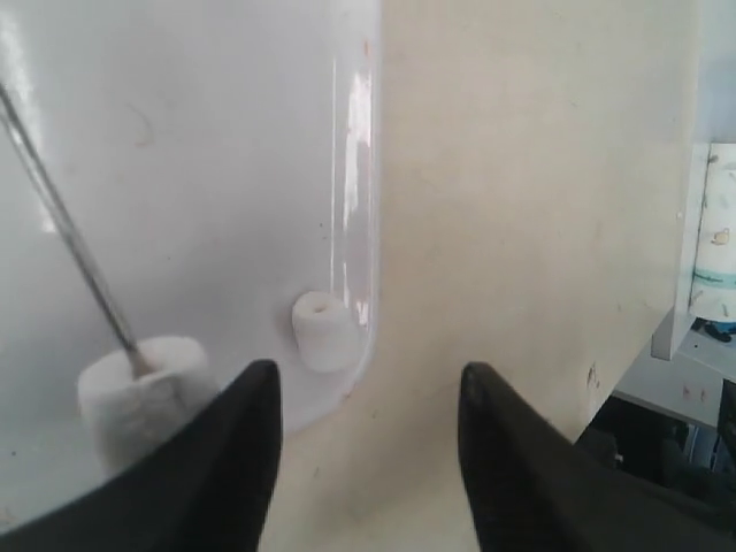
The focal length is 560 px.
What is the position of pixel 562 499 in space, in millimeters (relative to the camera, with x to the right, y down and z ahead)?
(24, 30, 70)

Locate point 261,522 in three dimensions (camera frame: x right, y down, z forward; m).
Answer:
(-0.020, 0.051, 0.107)

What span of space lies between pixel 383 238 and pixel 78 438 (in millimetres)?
137

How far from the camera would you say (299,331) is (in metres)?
0.208

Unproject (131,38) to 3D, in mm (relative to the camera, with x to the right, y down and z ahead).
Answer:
(-62, -56, 150)

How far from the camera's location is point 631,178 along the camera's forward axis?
20.95 inches

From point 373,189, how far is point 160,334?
10.4 cm

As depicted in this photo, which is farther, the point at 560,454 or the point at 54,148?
the point at 54,148

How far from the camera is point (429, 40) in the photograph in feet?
0.836

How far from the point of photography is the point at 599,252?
0.486 metres

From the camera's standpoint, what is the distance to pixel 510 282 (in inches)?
13.85

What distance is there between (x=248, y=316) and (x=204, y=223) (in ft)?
0.120

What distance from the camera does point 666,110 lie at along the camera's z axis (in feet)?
1.962

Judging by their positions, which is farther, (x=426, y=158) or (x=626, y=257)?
(x=626, y=257)

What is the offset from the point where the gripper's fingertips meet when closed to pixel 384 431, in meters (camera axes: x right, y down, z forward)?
(0.007, 0.052, 0.143)

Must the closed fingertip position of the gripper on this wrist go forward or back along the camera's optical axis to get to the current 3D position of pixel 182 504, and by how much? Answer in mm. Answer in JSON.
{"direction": "back", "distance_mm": 52}

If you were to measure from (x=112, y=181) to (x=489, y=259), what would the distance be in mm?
225

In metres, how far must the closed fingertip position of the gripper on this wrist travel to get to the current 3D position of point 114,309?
0.080

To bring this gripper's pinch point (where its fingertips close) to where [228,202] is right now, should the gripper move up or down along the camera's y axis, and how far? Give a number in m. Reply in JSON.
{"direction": "up", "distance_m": 0.047}

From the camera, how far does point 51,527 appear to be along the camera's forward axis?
0.061 m

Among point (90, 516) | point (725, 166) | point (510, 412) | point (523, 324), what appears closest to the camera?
point (90, 516)

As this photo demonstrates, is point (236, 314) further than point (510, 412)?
Yes

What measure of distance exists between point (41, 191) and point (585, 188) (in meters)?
0.393

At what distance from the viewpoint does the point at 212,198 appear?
0.570 ft

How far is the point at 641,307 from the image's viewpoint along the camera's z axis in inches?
24.25

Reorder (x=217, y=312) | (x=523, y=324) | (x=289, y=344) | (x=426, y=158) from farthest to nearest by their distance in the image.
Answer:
(x=523, y=324)
(x=426, y=158)
(x=289, y=344)
(x=217, y=312)

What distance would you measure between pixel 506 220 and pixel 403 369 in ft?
0.398
